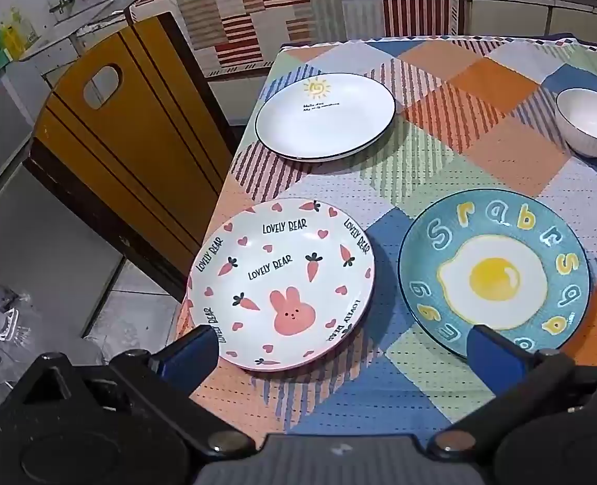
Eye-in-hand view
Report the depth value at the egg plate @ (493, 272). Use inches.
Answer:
14.3 in from the camera.
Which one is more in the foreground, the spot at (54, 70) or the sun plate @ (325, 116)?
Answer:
The sun plate @ (325, 116) sits closer.
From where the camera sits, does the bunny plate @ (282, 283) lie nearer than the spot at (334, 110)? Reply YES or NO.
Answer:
YES
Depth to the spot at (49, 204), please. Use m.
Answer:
It's about 1.196 m away.
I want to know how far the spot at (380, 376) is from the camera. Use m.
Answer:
Estimated at 0.341 m.
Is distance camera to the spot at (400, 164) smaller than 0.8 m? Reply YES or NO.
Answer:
YES
